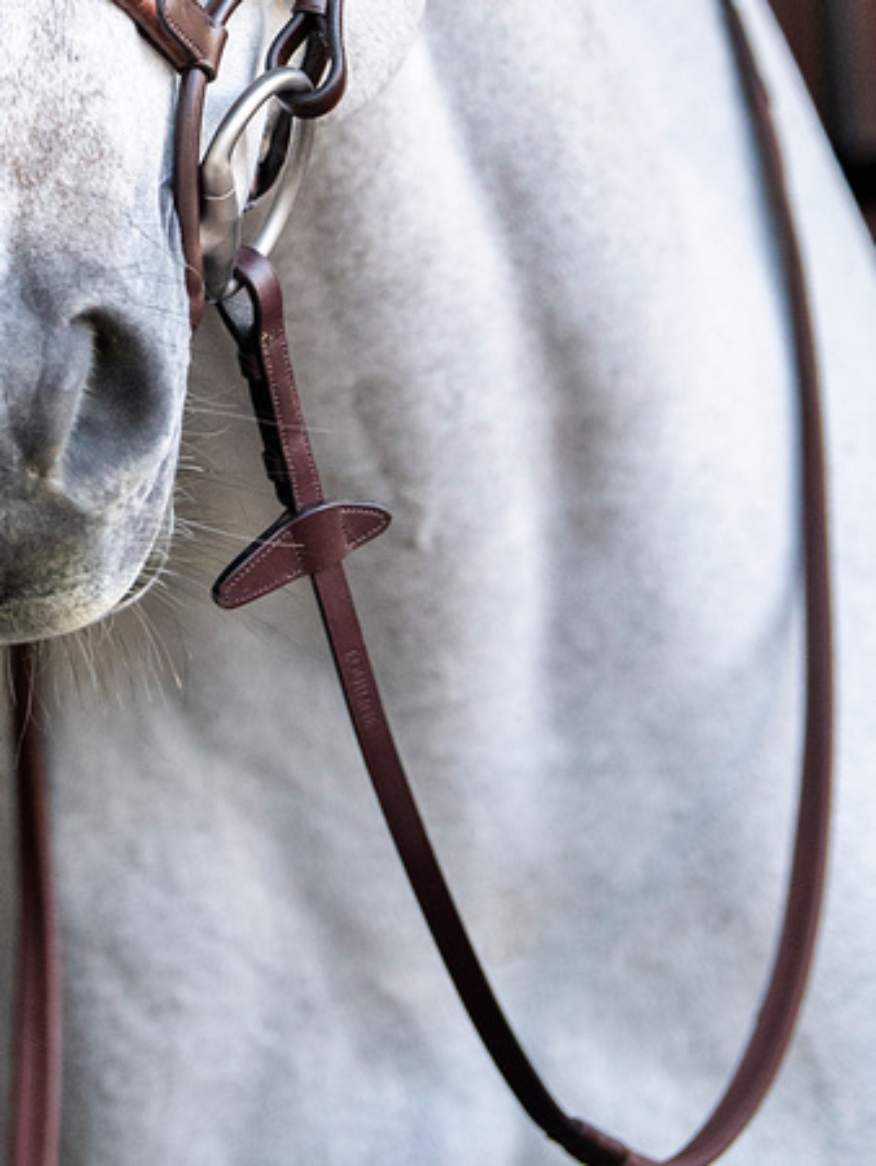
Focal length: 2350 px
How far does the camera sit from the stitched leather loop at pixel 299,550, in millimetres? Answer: 831 millimetres
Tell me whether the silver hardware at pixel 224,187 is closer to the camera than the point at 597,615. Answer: yep
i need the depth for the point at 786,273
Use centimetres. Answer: 99.6 centimetres
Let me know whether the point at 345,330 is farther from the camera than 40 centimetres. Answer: yep
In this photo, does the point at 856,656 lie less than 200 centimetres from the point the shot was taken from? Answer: yep
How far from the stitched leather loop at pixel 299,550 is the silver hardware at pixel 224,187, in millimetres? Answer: 137 millimetres
